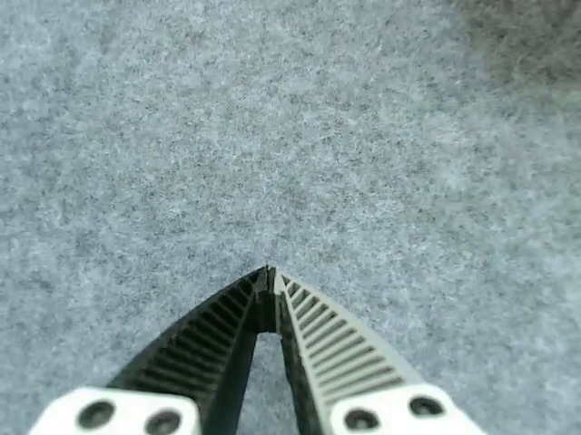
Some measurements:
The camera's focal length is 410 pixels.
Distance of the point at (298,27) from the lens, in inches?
Estimated at 5.8 inches.
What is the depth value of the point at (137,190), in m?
The depth is 0.146 metres.
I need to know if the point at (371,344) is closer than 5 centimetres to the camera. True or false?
False.
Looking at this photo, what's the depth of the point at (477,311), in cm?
About 13.1 centimetres.
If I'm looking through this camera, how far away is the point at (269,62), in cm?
Estimated at 14.7 centimetres.
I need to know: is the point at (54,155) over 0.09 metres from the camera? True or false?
True.
